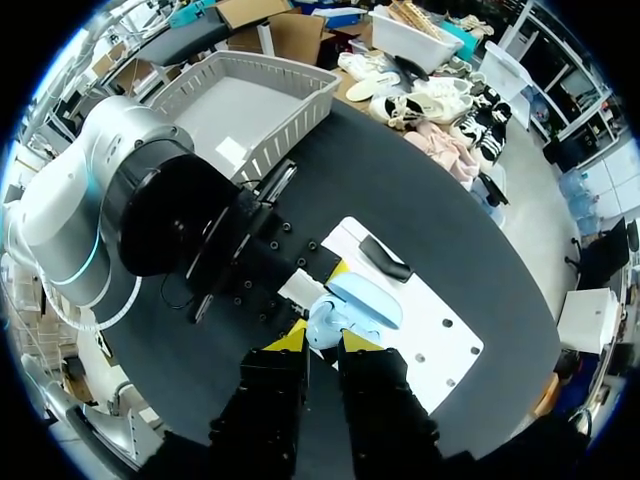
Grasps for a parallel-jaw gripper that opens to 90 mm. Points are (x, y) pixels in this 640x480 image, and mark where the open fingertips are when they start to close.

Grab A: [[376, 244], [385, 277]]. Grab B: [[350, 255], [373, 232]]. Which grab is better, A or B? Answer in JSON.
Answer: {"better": "B", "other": "too_narrow"}

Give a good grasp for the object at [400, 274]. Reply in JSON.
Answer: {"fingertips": [[370, 274], [391, 248]]}

